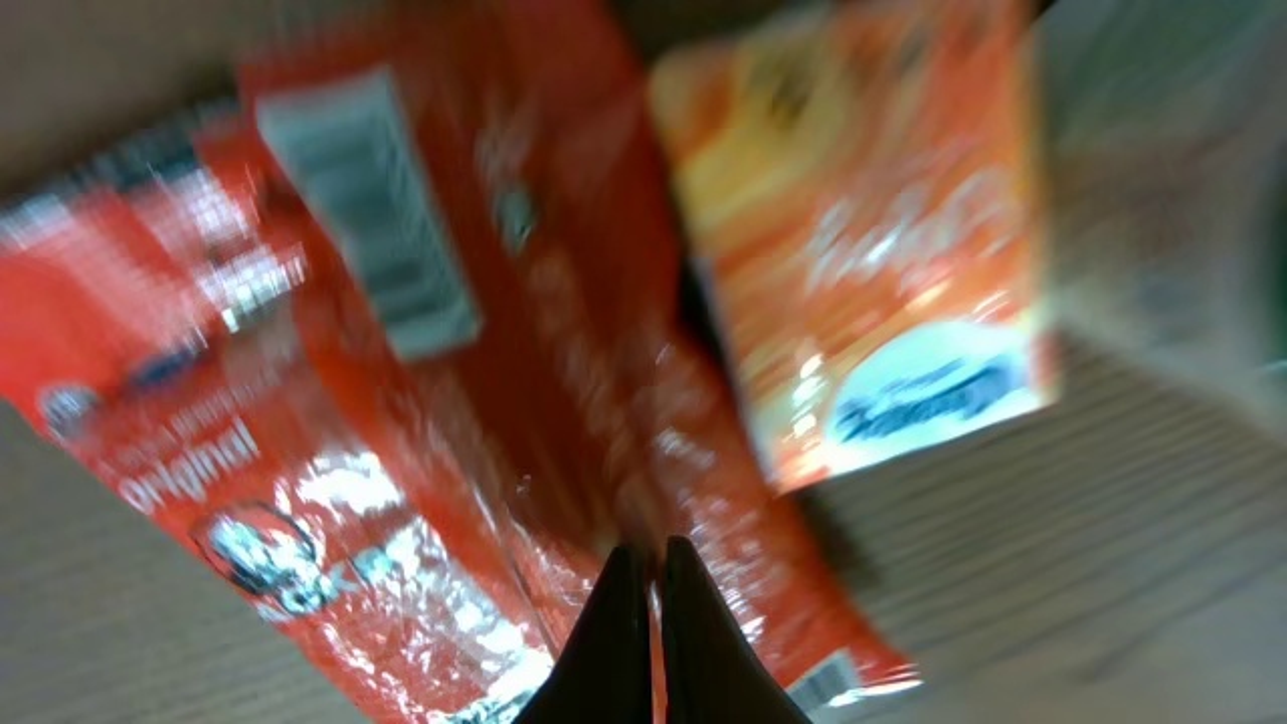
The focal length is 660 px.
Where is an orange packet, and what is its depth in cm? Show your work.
Location: (847, 123)
Edges: (702, 277), (1032, 182)
Size in pixels = √((1032 - 702)² + (277 - 182)²) = 343 px
True size ≈ 5.0 cm
Depth = focal length · true size / size in pixels = 660 · 5.0 / 343 = 9.6 cm
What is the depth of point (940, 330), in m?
0.103
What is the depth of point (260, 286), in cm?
9.7
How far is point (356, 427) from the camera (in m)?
0.100
